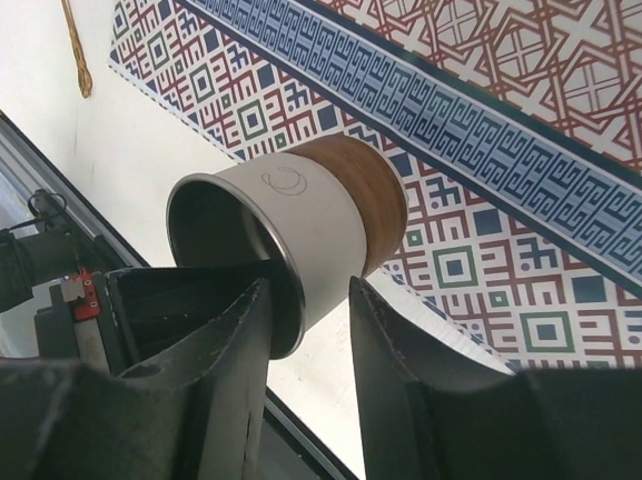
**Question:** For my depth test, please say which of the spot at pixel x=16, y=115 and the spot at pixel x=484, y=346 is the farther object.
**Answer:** the spot at pixel x=16, y=115

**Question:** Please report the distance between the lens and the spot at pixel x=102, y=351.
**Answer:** about 14.0 centimeters

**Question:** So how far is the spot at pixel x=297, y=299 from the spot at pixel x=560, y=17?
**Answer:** about 18.3 centimeters

